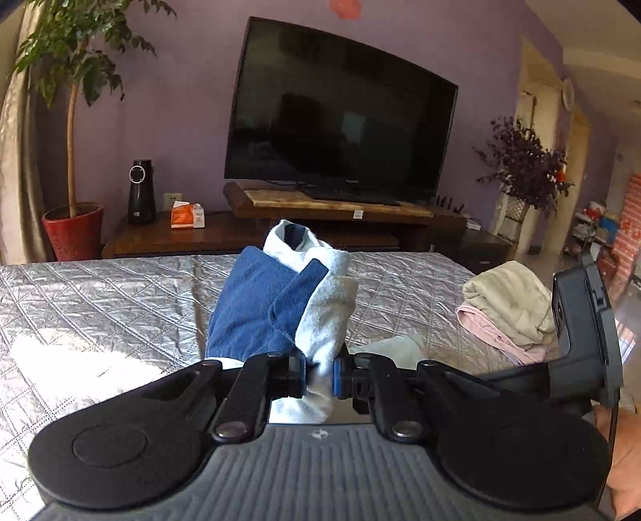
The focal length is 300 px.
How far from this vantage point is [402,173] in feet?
4.42

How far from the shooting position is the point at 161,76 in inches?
37.20

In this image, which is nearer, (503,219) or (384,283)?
(384,283)

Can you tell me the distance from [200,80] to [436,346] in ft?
4.34

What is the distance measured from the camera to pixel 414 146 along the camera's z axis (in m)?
1.30

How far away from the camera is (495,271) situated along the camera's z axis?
0.45 meters

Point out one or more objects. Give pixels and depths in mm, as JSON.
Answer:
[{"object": "red plant pot", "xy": [72, 228], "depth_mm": 715}, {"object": "TV", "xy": [341, 128], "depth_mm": 1120}, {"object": "pale garment", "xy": [320, 304], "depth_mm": 131}, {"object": "quilted silver bedspread", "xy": [100, 296], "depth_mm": 361}]

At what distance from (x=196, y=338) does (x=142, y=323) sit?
0.08 metres

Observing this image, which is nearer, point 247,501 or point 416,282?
point 247,501

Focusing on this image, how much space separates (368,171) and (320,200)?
1.024 ft

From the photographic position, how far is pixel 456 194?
185.7cm

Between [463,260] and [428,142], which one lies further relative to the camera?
[463,260]

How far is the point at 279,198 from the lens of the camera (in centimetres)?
107.5

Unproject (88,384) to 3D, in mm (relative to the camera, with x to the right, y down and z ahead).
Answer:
(-238, 116, 224)

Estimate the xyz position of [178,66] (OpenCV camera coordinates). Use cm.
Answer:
(-60.5, -88.9, 95.4)

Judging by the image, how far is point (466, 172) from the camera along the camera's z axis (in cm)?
181.2

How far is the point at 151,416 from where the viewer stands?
0.06m

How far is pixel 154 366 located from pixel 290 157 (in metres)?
0.99
